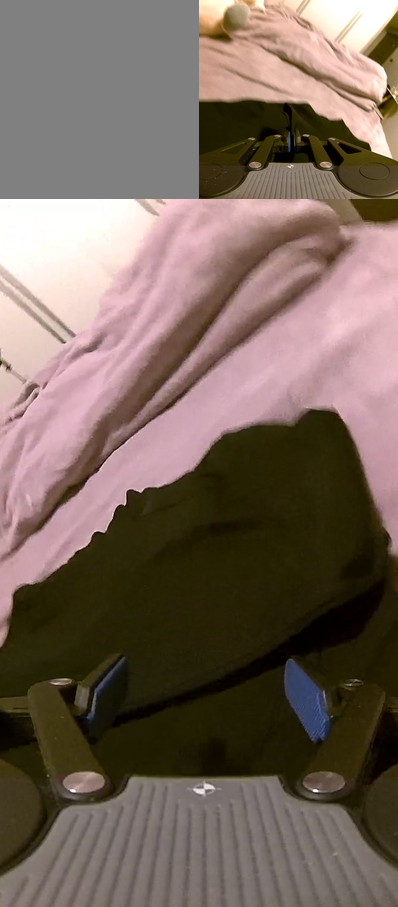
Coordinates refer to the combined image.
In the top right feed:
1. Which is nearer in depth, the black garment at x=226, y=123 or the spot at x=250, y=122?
the black garment at x=226, y=123
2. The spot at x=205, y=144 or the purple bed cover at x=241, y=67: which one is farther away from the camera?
the purple bed cover at x=241, y=67
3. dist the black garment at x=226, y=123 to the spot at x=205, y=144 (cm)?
approx. 5.8 cm
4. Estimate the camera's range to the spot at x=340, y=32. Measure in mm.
approx. 1702 mm
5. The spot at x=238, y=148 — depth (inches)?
approx. 3.0 in
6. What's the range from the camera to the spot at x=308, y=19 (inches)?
approx. 64.4 in
